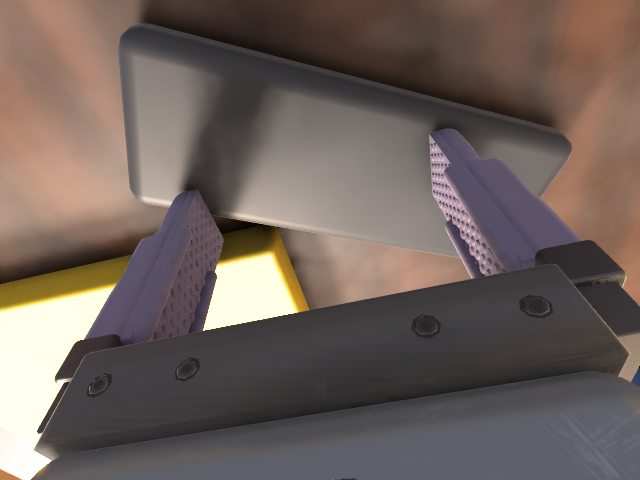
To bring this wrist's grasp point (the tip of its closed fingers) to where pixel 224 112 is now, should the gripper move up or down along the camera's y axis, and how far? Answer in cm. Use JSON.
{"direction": "up", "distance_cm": 2.5}

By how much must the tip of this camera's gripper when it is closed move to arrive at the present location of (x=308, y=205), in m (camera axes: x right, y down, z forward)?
(-0.004, 0.006, 0.004)

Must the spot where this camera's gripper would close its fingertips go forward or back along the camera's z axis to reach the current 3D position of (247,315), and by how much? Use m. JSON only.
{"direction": "forward", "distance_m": 0.042}

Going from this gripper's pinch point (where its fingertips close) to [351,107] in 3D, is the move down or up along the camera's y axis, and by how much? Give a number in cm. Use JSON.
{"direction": "up", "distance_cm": 2.8}

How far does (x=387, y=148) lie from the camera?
14.2 cm

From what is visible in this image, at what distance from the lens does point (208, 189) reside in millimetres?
150

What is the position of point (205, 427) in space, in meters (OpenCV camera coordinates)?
(-0.018, 0.030, 0.058)

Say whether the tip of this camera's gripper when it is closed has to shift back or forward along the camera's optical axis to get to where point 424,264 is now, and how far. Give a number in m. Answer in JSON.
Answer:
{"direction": "forward", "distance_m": 0.058}

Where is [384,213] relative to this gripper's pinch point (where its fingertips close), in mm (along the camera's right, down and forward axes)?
(30, 9, 8)

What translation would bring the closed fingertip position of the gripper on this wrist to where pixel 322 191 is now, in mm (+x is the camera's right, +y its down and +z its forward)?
(2, 0, 0)

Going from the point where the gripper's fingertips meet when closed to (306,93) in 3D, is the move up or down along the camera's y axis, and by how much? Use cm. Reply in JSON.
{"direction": "up", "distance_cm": 3.1}

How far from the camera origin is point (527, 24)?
0.447 feet

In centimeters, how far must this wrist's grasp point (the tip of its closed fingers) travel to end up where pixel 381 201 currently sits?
2.9

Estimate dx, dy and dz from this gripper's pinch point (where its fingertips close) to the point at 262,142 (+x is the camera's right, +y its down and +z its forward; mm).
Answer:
(-21, -17, -14)

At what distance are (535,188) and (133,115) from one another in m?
0.16

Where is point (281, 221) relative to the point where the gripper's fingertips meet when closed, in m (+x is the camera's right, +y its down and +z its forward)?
(-0.016, 0.012, 0.009)

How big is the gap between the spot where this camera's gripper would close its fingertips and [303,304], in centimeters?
8.4

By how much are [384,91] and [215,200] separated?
0.265 feet

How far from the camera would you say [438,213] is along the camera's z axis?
0.16 meters

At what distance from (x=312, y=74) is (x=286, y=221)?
2.43 inches
